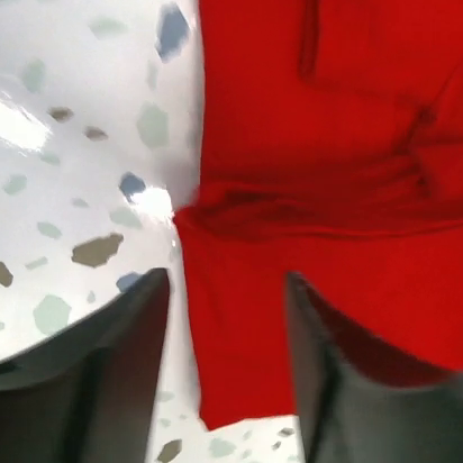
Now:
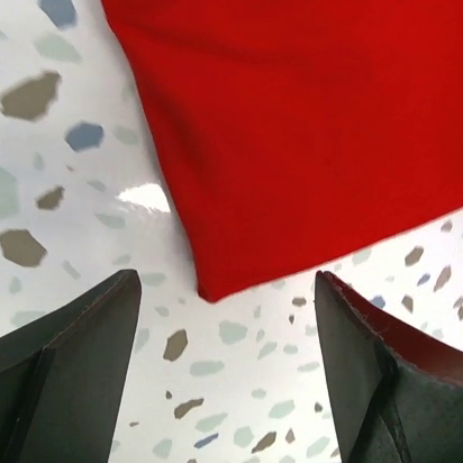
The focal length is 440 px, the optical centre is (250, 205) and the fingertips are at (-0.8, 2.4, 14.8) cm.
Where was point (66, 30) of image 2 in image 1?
[136, 206]
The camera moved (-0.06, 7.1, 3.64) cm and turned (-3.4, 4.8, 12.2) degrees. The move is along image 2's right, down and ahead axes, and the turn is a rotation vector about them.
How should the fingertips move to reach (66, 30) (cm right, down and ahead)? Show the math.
Match in image 1: (136, 206)
Lens distortion: small
Corrected for the turn = (136, 206) rotated by (3.4, -4.8, -12.2) degrees = (96, 208)
Disparity in y = 208 - 30 = 178 px
Pixels from centre = 208 - 205 = 3 px
Depth = (focal length * move down - pixels from centre * move ahead) / disparity = (440 * 7.1 - 3 * 3.64) / 178 = (3124 - 10.92) / 178 = 3113.08 / 178 = 17.5 cm
Right of the camera = (x - centre x) * depth / focal length = (66 - 250) * 17.5 / 440 = -7.3 cm
Down from the camera = (y - centre y) * depth / focal length = (30 - 205) * 17.5 / 440 = -7.0 cm
Offset = (right, down, depth) - fingertips = (-7.3, -7.0, 17.5) - (-0.8, 2.4, 14.8) = (-6.5, -9.4, 2.7) cm
Would closing now pinch that exact spot? no
